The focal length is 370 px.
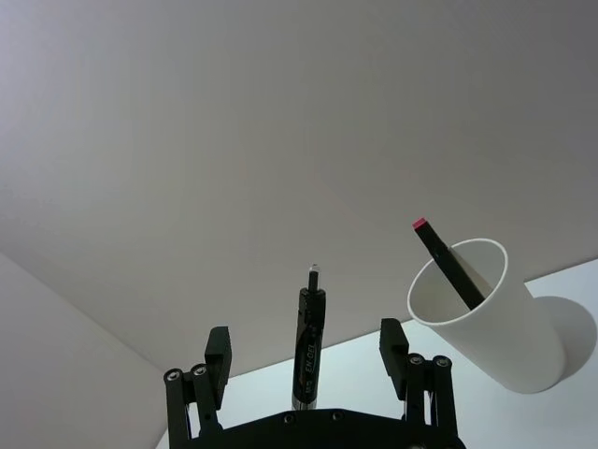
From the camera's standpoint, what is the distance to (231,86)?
0.359 m

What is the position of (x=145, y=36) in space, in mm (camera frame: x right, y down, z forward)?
(-147, -183, 354)

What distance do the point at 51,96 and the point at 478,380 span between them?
1.847ft

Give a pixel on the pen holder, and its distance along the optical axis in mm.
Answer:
(490, 323), 256 mm

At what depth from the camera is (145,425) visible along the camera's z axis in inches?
28.19

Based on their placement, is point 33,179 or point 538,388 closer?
point 538,388

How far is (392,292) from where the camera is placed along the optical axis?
1.490 feet

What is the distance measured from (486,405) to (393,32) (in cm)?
32.5

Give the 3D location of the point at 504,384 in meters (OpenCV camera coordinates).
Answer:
(0.174, 0.134, 0.306)

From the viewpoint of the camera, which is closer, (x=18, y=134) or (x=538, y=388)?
(x=538, y=388)

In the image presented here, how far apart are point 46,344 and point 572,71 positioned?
828 mm

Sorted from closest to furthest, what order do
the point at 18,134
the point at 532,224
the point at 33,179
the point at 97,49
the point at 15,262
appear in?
the point at 532,224 < the point at 97,49 < the point at 18,134 < the point at 33,179 < the point at 15,262

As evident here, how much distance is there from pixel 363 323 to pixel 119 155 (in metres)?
0.390

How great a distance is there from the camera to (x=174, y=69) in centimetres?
36.6

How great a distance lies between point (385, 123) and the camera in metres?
0.331

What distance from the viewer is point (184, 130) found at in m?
0.410

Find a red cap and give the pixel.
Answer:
[420, 224]

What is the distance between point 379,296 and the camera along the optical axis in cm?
46.5

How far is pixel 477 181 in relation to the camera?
1.092 ft
